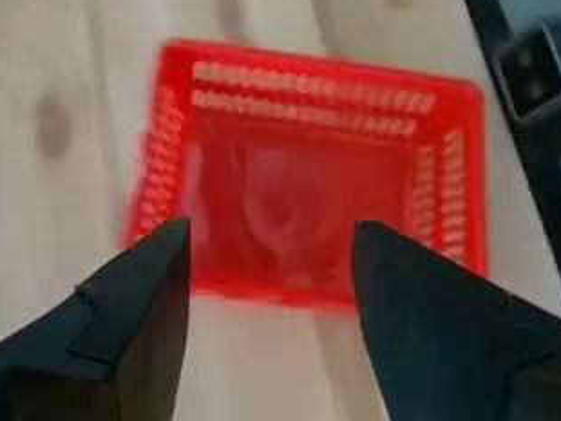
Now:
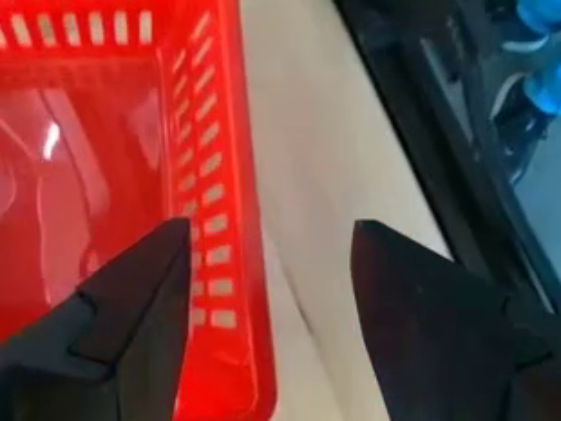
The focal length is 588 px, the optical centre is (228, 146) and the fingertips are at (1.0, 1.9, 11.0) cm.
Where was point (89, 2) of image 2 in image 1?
[390, 114]
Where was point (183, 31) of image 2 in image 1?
[435, 138]
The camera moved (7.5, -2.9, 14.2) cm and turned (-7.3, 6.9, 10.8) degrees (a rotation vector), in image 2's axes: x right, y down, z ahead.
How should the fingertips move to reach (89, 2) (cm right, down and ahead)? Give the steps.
Match in image 1: (390, 114)
Lens distortion: small
Without the rotation = (390, 114) rotated by (7.3, -6.9, -10.8) degrees = (303, 17)
Parallax in x = 303 - 89 = 214 px
Pixels from centre = 303 - 228 = 75 px
Depth = (focal length · move right - pixels from centre · move ahead) / parallax = (588 · 7.5 - 75 · 14.2) / 214 = (4410 - 1065) / 214 = 3345 / 214 = 15.6 cm
Right of the camera = (x - centre x) · depth / focal length = (89 - 228) · 15.6 / 588 = -3.7 cm
Down from the camera = (y - centre y) · depth / focal length = (2 - 146) · 15.6 / 588 = -3.8 cm
From the fingertips = (right, down, depth) - fingertips = (-3.7, -3.8, 15.6) - (1.0, 1.9, 11.0) = (-4.7, -5.7, 4.6) cm
Between the fingers? no
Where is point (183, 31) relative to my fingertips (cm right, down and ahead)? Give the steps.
Match in image 1: (435, 138)
Lens distortion: small
Without the rotation = (435, 138) rotated by (7.3, -6.9, -10.8) degrees = (349, 33)
Parallax in x = 349 - 183 = 166 px
Pixels from centre = 349 - 228 = 121 px
Depth = (focal length · move right - pixels from centre · move ahead) / parallax = (588 · 7.5 - 121 · 14.2) / 166 = (4410 - 1718.2) / 166 = 2691.8 / 166 = 16.2 cm
Right of the camera = (x - centre x) · depth / focal length = (183 - 228) · 16.2 / 588 = -1.2 cm
Down from the camera = (y - centre y) · depth / focal length = (31 - 146) · 16.2 / 588 = -3.2 cm
From the fingertips = (right, down, depth) - fingertips = (-1.2, -3.2, 16.2) - (1.0, 1.9, 11.0) = (-2.2, -5.1, 5.2) cm
Between the fingers? no
